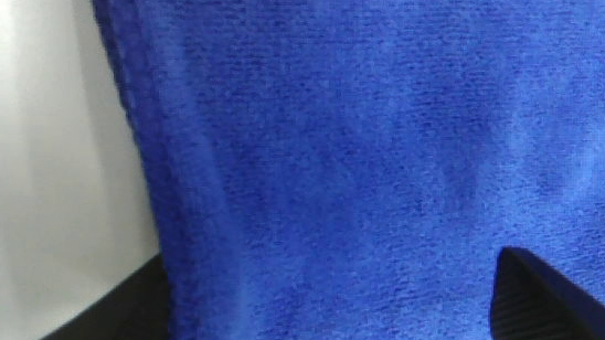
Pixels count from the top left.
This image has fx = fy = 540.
1. What is the depth value of the towel at (374, 96)? Answer in a sentence.
The camera depth at the towel at (374, 96) is 12.8 cm.
2. sideways offset the towel at (374, 96) vs gripper
Answer in a sentence.
The left/right gap between the gripper fingers and the towel at (374, 96) measures 0.8 cm right.
3. In the eye-in-hand camera, how far vertically is the towel at (374, 96) from the gripper's approach line? Answer in a sentence.
In the tool frame, the up-or-down offset from the tool line to the towel at (374, 96) is 3.8 cm up.
